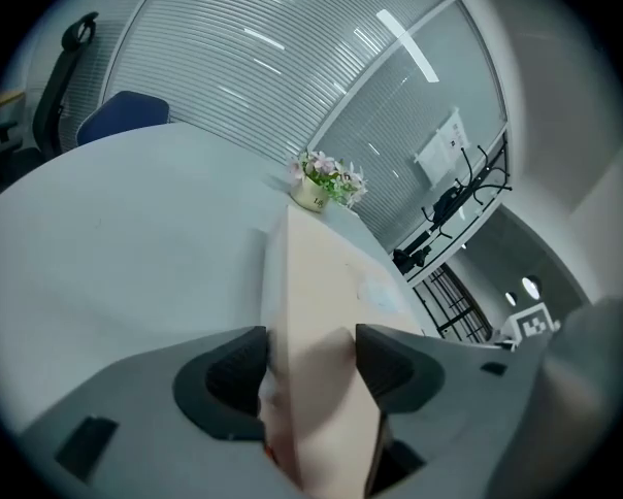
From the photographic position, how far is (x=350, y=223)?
2.113 feet

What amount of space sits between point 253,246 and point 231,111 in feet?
2.127

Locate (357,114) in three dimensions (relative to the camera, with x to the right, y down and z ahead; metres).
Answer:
(0.213, -0.615, 0.562)

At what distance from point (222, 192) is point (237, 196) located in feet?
0.102

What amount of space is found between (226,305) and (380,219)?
108.0cm

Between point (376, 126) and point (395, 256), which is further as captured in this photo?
point (395, 256)

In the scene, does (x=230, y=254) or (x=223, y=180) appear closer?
(x=230, y=254)

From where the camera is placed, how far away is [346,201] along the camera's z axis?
397mm

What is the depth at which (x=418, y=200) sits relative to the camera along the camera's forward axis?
3.141ft

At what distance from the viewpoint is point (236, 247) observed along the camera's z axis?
193 millimetres

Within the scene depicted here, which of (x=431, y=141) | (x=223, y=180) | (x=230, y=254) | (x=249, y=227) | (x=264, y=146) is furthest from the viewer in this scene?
(x=431, y=141)

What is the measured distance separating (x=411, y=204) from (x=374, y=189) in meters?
0.353

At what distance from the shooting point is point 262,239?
23.7cm

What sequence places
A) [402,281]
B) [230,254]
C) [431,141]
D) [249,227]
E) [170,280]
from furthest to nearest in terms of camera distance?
[431,141], [402,281], [249,227], [230,254], [170,280]

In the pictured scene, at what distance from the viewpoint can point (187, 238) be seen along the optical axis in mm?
153

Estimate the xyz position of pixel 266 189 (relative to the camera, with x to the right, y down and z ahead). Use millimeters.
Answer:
(-118, -159, 384)

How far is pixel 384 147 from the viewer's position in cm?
68.8

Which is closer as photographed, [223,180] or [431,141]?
[223,180]

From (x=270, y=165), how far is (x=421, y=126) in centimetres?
83.7

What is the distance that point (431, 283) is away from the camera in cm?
489.2

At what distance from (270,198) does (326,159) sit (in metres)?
0.186

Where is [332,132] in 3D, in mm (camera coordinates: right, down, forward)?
(99, -537, 609)

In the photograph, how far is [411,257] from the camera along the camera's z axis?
82.2cm
